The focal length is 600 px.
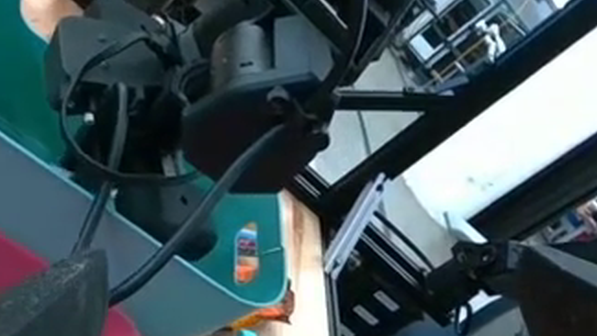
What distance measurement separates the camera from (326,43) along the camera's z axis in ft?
0.952

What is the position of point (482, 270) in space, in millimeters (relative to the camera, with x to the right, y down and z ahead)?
(264, 149, 880)

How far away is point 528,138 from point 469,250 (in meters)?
3.965

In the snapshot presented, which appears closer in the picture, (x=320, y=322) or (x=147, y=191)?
(x=147, y=191)

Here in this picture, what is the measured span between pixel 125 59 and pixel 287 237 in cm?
41.8

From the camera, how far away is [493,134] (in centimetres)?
462.3

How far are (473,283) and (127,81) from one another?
2.337 feet

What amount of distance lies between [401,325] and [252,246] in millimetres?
557

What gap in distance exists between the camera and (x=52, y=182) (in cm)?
27.2

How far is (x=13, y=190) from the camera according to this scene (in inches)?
10.81

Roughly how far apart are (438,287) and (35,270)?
715 millimetres

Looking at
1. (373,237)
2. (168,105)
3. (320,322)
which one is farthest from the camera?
(373,237)

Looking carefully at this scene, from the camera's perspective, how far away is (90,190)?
11.60 inches

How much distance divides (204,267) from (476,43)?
15.141ft

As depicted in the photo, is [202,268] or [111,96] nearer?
[111,96]

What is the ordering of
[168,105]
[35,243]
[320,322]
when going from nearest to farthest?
[35,243]
[168,105]
[320,322]

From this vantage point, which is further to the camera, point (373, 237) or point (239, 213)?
point (373, 237)

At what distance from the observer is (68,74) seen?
11.68 inches

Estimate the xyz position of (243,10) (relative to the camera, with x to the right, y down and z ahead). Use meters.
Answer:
(-0.029, -0.081, 0.305)

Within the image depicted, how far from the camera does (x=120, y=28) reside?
336mm

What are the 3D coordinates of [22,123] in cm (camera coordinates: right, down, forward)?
(-21.0, -3.4, 44.0)

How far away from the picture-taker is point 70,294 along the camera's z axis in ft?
0.288

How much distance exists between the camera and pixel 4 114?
0.433 m
